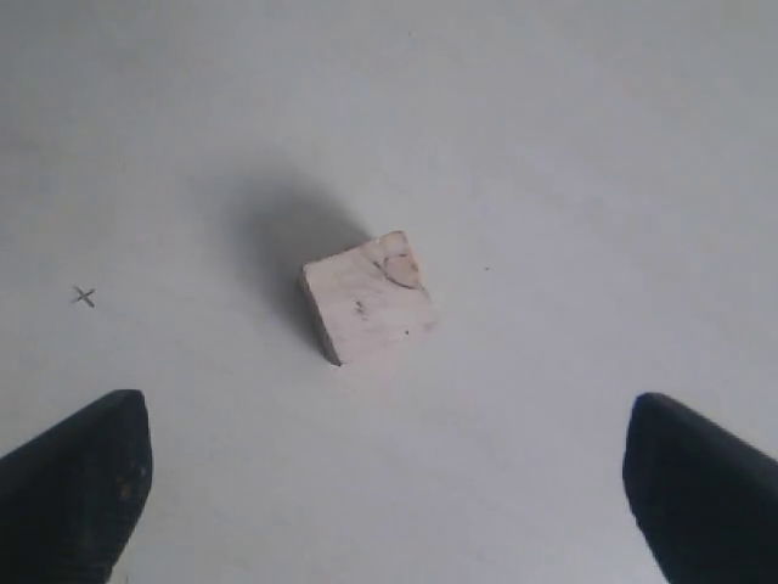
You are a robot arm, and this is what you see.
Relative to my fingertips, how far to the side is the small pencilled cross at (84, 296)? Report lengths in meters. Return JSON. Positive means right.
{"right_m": -0.114}
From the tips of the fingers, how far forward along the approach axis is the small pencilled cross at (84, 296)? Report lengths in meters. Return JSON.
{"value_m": 0.113}
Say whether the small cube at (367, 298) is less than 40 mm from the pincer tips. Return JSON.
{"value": false}
